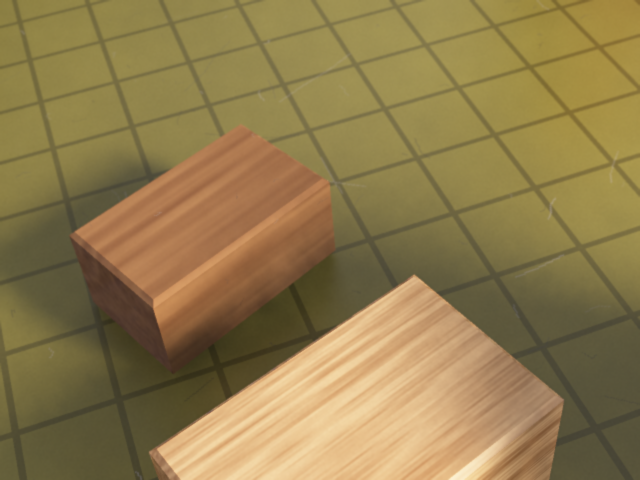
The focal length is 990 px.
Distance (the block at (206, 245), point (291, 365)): 6.1cm
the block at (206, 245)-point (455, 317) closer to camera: Point (455, 317)
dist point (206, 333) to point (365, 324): 6.8cm
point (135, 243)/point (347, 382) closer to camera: Point (347, 382)
